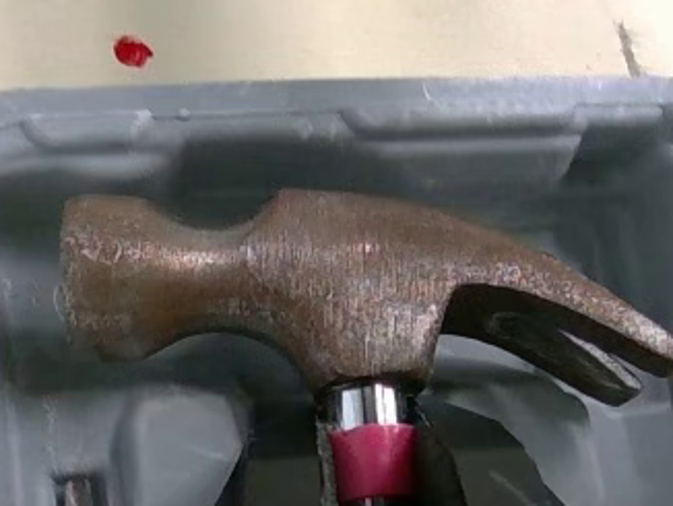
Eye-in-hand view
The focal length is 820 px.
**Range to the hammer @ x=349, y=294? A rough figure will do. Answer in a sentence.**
The hammer @ x=349, y=294 lies at roughly 10 cm from the camera.

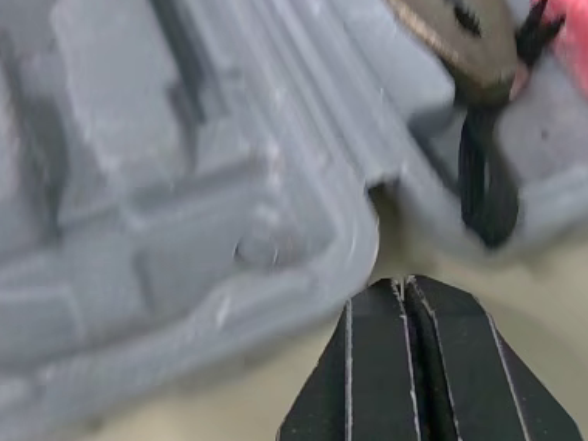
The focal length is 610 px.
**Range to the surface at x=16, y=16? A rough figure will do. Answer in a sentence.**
The surface at x=16, y=16 lies at roughly 14 cm from the camera.

